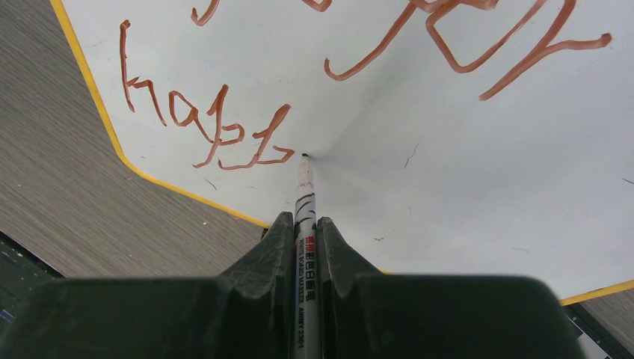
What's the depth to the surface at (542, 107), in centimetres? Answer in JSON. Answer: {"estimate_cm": 12.9}
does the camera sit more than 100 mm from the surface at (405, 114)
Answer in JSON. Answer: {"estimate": true}
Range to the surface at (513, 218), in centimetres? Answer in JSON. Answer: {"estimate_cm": 18.4}
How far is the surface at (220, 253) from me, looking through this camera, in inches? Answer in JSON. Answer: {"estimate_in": 11.9}
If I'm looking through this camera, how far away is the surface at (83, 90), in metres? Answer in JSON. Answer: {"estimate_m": 0.277}
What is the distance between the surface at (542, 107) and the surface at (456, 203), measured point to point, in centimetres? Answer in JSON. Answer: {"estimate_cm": 7.3}
